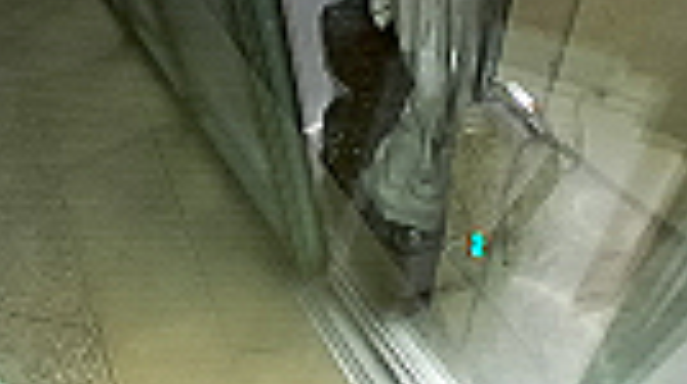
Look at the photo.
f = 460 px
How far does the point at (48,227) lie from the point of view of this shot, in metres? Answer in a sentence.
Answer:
The point at (48,227) sits 1.659 metres from the camera.
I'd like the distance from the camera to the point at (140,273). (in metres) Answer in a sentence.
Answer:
In this image, the depth of the point at (140,273) is roughly 1.469 metres.
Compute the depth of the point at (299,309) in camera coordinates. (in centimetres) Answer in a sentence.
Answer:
Seen from the camera, the point at (299,309) lies at a depth of 131.5 centimetres.
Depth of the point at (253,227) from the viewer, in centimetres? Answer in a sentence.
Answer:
In this image, the depth of the point at (253,227) is roughly 151.0 centimetres.
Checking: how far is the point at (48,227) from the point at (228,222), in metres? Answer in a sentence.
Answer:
From the point at (48,227) to the point at (228,222) it is 0.656 metres.
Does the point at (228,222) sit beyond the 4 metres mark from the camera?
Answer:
nope
